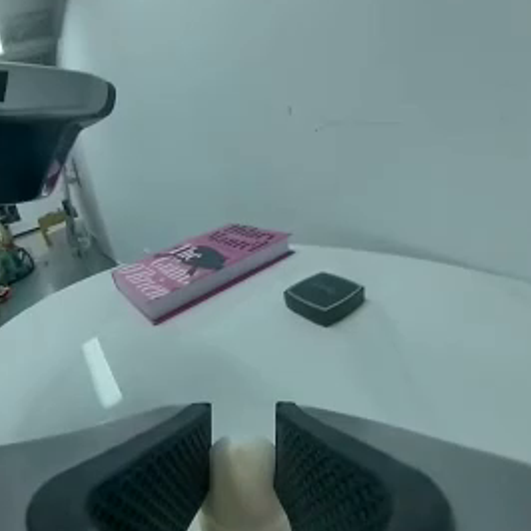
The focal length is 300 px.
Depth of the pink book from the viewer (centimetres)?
40.4 centimetres
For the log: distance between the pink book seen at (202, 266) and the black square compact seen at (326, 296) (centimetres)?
17.5 centimetres
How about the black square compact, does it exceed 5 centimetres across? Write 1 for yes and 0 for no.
1
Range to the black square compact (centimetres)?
30.1 centimetres
